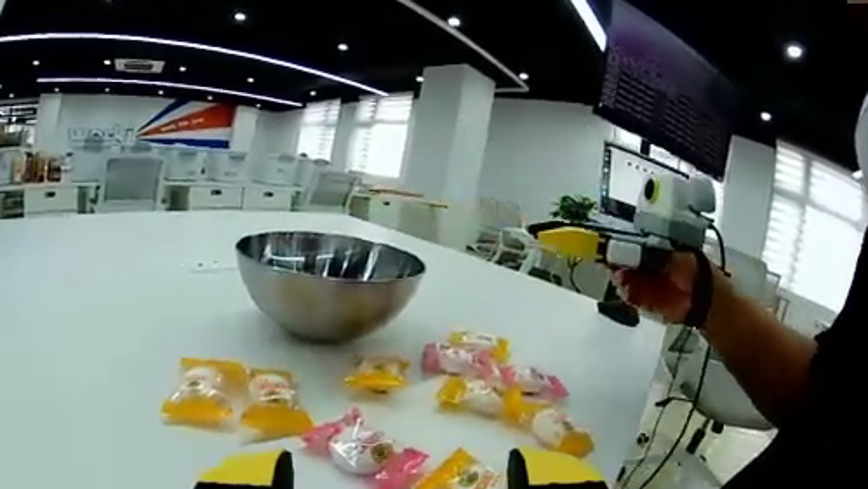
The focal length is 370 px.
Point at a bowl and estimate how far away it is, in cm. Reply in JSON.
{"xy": [333, 288], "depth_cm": 29.2}
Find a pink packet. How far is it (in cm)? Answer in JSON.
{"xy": [360, 449], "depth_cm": 20.5}
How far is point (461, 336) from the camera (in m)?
0.42
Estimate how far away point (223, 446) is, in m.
0.20
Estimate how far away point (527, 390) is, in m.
0.32
